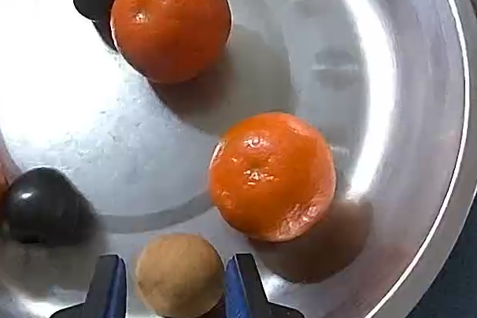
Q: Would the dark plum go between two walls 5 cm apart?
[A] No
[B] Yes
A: B
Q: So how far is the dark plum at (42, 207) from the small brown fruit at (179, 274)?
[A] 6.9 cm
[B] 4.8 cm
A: B
